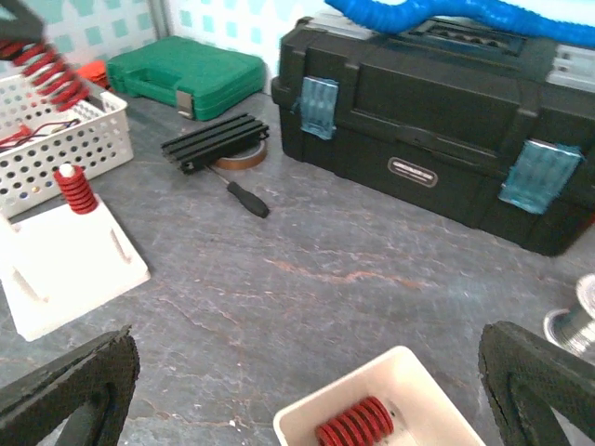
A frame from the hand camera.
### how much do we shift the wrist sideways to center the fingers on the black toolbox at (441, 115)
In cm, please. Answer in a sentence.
The lateral offset of the black toolbox from the gripper fingertips is 14.6 cm right.

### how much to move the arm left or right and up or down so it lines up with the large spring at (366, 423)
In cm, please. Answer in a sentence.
The horizontal and vertical correction to target the large spring at (366, 423) is 4.9 cm right and 17.5 cm down.

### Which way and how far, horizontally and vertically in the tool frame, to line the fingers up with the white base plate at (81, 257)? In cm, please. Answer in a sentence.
Aligning the claw with the white base plate at (81, 257) in the gripper frame takes 23.2 cm left and 13.2 cm down.

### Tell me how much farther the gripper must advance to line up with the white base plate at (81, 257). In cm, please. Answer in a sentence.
Ignoring sideways offset, the white base plate at (81, 257) is ahead of the fingertips along the gripper's pointing direction by 24.6 cm.

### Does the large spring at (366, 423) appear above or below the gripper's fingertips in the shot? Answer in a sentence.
The large spring at (366, 423) appears below the gripper's fingertips in the shot.

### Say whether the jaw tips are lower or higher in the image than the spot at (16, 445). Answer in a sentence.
The jaw tips are higher in the image.

